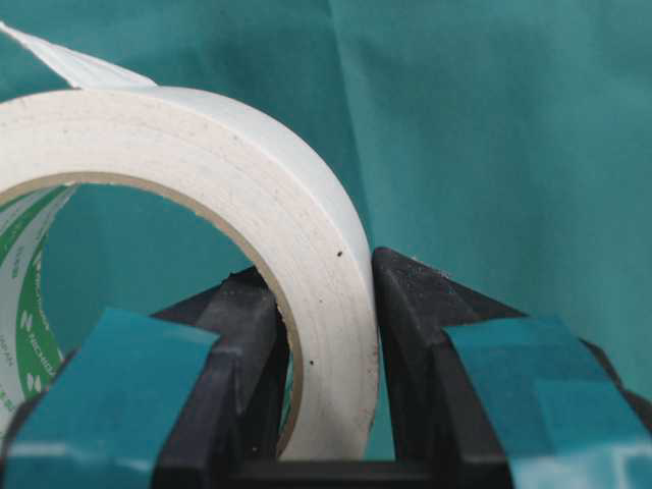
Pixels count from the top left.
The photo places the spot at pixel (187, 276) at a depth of 32.3 cm.
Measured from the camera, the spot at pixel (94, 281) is 32.3 cm away.
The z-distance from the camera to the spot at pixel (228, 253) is 32.3 cm.
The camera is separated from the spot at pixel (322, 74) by 32.3 cm.
